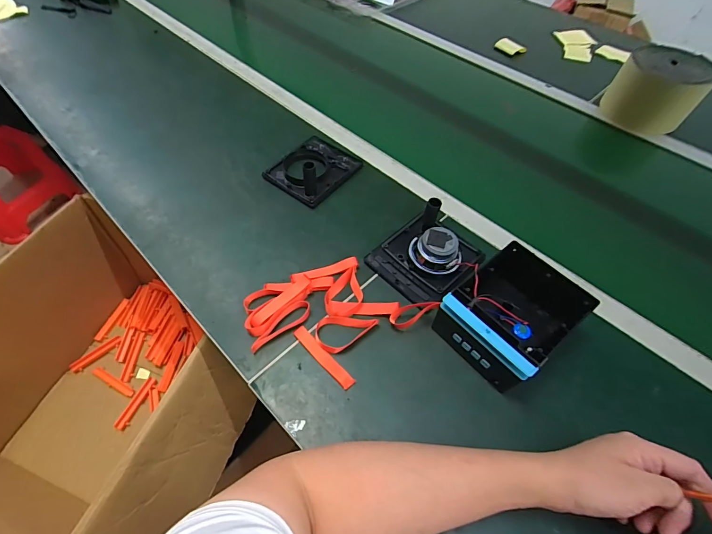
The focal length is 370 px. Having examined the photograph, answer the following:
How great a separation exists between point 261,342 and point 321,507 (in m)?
0.208

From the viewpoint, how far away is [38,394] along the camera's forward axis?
2.470ft

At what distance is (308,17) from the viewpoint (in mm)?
1167

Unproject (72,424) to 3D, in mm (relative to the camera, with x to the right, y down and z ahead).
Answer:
(-609, 338, 739)

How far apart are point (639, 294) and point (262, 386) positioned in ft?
2.523

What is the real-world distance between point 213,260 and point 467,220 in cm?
40.6

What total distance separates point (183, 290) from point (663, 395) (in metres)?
0.617

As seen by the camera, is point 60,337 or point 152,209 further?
point 60,337

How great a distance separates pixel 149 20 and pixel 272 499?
3.849ft

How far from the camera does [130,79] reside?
31.41 inches

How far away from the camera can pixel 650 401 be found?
45.5 cm

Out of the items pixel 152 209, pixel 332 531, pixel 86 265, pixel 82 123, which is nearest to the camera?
pixel 332 531

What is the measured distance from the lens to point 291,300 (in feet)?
1.576

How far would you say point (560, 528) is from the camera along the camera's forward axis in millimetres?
370

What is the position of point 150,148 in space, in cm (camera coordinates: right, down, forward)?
(-38.7, -22.0, 67.0)

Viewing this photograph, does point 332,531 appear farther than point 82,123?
No

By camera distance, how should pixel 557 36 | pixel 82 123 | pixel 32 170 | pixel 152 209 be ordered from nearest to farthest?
pixel 152 209
pixel 82 123
pixel 557 36
pixel 32 170

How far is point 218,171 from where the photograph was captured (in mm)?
653

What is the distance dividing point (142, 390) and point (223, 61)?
78.1 cm

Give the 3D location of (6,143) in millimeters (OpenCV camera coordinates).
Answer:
(-1494, -525, 1485)

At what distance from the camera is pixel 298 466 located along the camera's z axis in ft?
1.047

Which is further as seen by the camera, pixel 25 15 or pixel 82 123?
pixel 25 15

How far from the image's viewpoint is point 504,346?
0.402 meters
